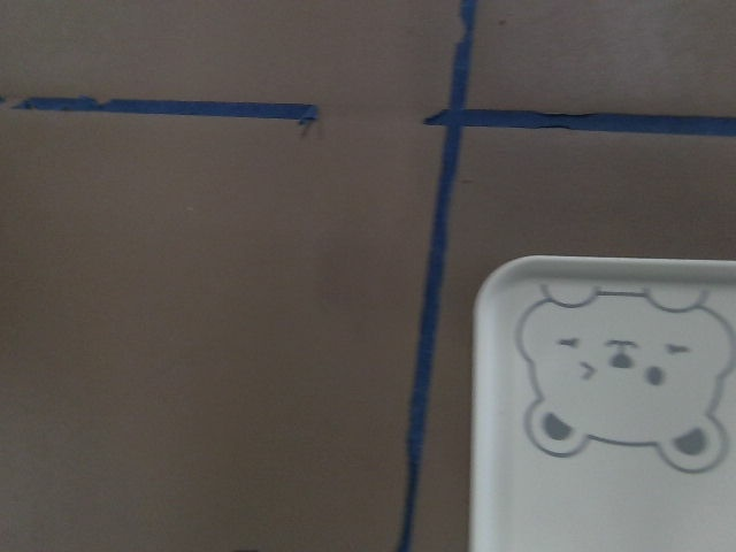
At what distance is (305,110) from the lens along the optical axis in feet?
1.13

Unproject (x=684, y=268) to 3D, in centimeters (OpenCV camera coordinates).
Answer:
(15.9, -0.3, 26.8)

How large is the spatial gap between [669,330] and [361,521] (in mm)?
200

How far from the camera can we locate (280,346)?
337 millimetres

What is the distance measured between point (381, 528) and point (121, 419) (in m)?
0.20

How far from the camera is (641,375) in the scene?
10.72 inches

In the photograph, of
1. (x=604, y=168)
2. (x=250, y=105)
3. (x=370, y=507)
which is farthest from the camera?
(x=250, y=105)

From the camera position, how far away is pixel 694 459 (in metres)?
0.26

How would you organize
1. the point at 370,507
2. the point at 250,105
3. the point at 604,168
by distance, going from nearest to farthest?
the point at 604,168, the point at 370,507, the point at 250,105

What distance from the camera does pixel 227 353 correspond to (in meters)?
0.35

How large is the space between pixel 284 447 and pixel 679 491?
0.714 feet

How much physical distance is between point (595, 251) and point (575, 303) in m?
0.03

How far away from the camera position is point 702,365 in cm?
26.5

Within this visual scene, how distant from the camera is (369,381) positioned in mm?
317

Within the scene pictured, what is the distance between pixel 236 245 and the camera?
0.35 m

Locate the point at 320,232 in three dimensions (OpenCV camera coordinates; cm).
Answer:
(-3.1, -2.6, 33.5)

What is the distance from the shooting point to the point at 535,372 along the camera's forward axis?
28.7 centimetres

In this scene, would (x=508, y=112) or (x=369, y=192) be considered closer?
(x=508, y=112)

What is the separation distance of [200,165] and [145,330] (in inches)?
4.75

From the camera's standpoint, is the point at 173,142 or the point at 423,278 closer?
the point at 423,278

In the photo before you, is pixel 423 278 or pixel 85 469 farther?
pixel 85 469

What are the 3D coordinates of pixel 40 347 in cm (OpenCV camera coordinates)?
(-24.5, 5.5, 39.5)

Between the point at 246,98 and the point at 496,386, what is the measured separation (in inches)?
9.65
